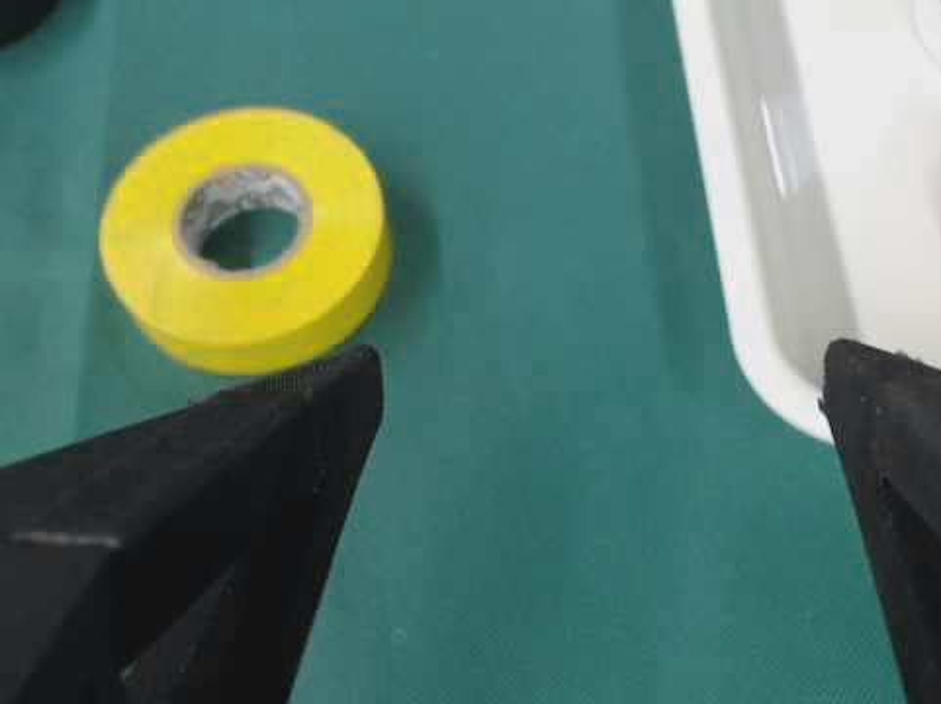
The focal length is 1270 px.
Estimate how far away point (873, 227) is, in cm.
35.7
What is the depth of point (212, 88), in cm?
37.3
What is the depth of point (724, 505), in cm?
31.8
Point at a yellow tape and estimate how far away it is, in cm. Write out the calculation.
Location: (267, 317)
Opposite edges: (112, 286), (379, 197)
Apparent span = sqrt((379 - 112)**2 + (286 - 197)**2) = 281 px
Real span ~ 7.0 cm
Depth = focal length * real span / apparent span = 1270 * 7.0 / 281 = 31.6 cm
